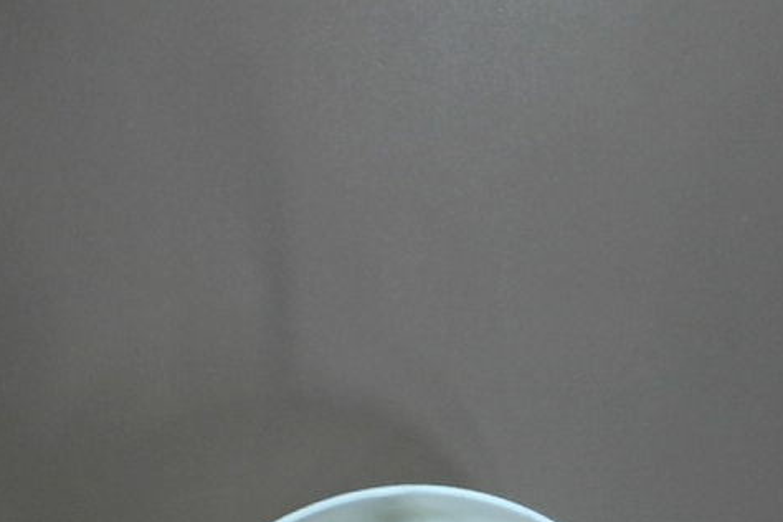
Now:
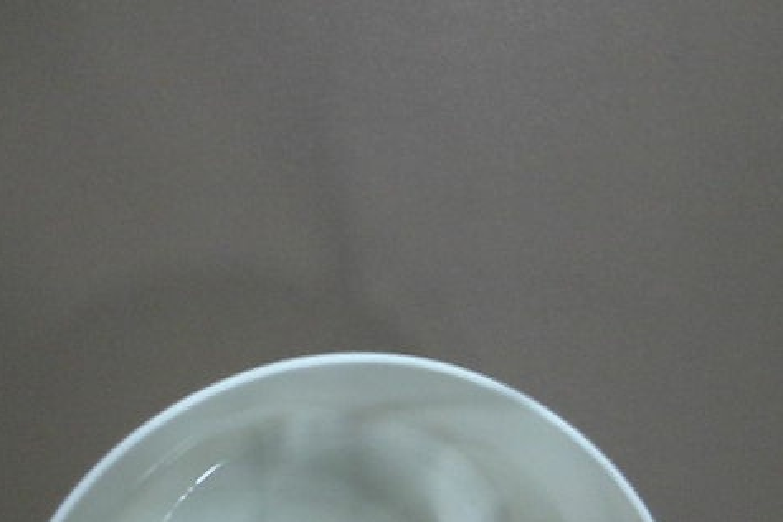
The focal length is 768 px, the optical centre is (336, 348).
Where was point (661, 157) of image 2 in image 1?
[653, 274]
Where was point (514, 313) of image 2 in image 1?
[524, 412]
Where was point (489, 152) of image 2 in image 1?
[503, 271]
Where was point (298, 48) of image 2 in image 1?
[337, 180]
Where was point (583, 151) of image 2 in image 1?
[585, 269]
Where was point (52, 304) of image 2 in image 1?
[120, 406]
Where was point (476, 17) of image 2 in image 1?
[492, 152]
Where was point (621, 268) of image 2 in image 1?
[618, 372]
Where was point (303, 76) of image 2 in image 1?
[341, 205]
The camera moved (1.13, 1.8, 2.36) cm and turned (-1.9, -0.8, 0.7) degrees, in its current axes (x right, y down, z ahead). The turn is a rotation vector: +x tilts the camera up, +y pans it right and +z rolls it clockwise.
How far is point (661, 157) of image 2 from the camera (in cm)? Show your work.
Match in image 1: (653, 274)
Lens distortion: small
Corrected for the turn = (653, 274) rotated by (1.9, 0.8, -0.7) degrees = (666, 244)
Disparity in y = 244 − 157 = 87 px
Pixels from centre = 244 − 348 = -104 px
Depth = (focal length × move down − pixels from centre × move ahead) / disparity = (768 × 1.8 − (-104) × 2.36) / 87 = (1382.4 − (-245.44)) / 87 = 1627.84 / 87 = 18.7 cm
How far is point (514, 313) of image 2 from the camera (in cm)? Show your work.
Match in image 1: (524, 412)
Lens distortion: small
Corrected for the turn = (524, 412) rotated by (1.9, 0.8, -0.7) degrees = (536, 384)
Disparity in y = 384 − 313 = 71 px
Pixels from centre = 384 − 348 = 36 px
Depth = (focal length × move down − pixels from centre × move ahead) / disparity = (768 × 1.8 − 36 × 2.36) / 71 = (1382.4 − 84.96) / 71 = 1297.44 / 71 = 18.3 cm
